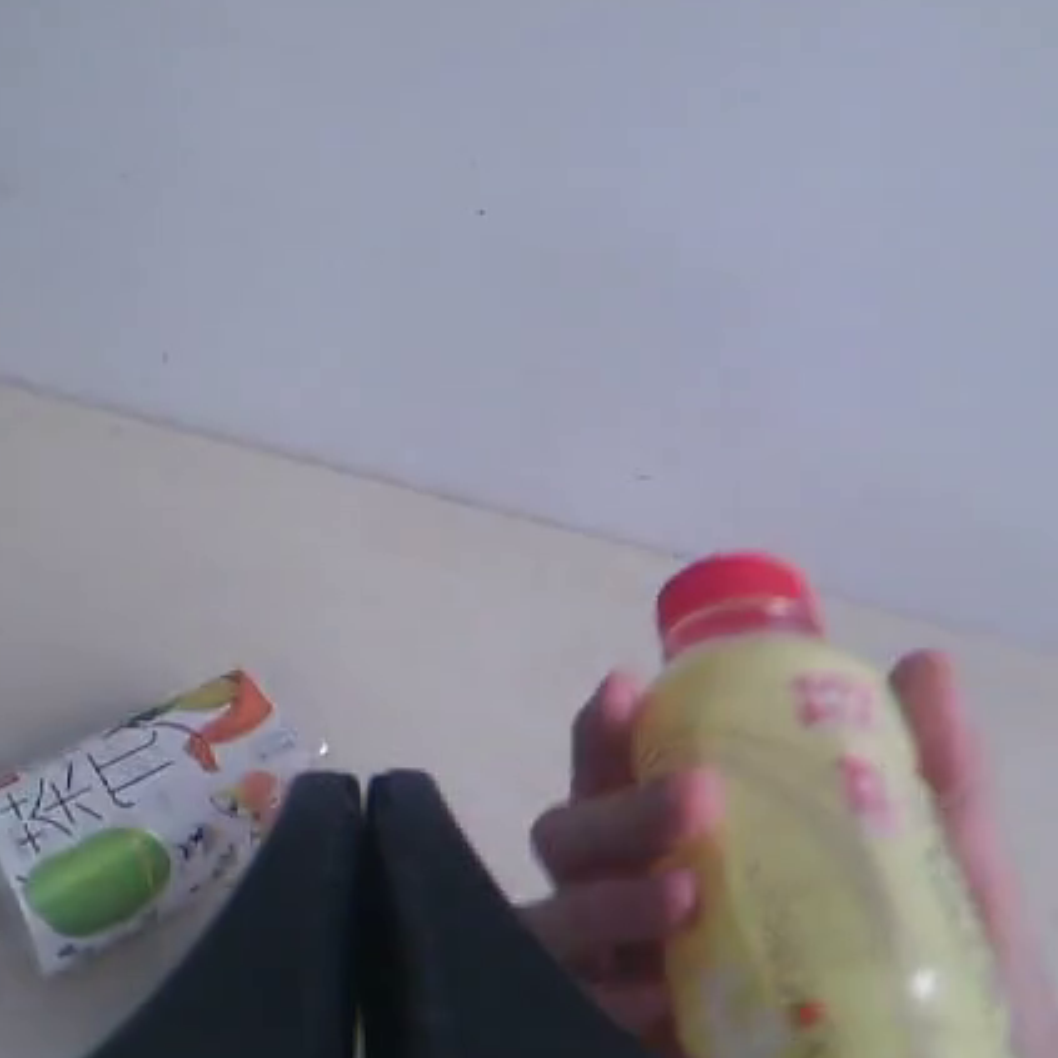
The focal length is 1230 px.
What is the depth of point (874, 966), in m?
0.198
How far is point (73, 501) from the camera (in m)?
0.630
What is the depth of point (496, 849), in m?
0.496
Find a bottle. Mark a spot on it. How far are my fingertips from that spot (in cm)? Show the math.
Where the fingertips would meet: pixel (351, 847), depth ≈ 12.0 cm
Bottle: pixel (68, 854), depth ≈ 42.1 cm
Ahead = object depth - fingertip depth = 42.1 - 12.0 = 30.1 cm
Right of the fingertips ≈ -9.8 cm
Down from the fingertips ≈ 8.2 cm
Distance = sqrt(ahead^2 + right^2 + down^2) = sqrt(30.1^2 + (-9.8)^2 + 8.2^2) = 32.7 cm
